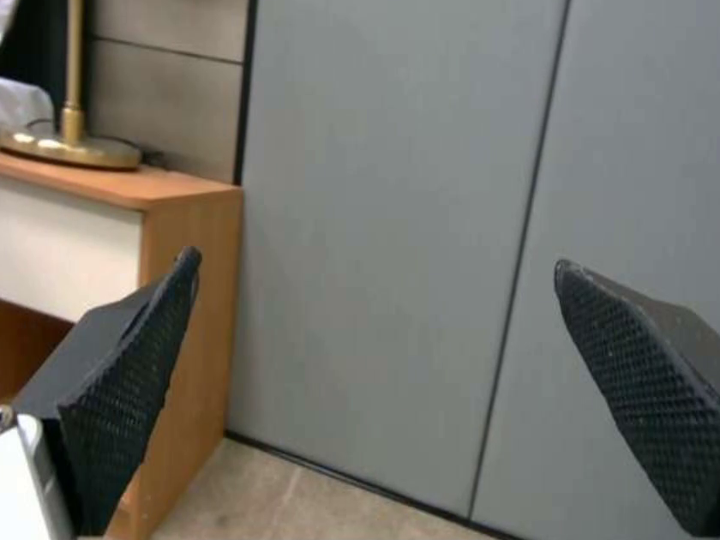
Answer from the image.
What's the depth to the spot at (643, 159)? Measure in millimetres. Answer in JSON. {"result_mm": 697}
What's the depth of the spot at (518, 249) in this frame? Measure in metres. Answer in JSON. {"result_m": 0.752}
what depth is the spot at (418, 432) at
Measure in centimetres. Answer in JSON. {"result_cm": 82.7}
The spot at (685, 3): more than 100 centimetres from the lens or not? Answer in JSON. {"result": false}
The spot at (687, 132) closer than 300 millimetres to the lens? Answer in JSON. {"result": false}
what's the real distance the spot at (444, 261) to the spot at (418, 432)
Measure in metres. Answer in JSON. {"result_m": 0.260}
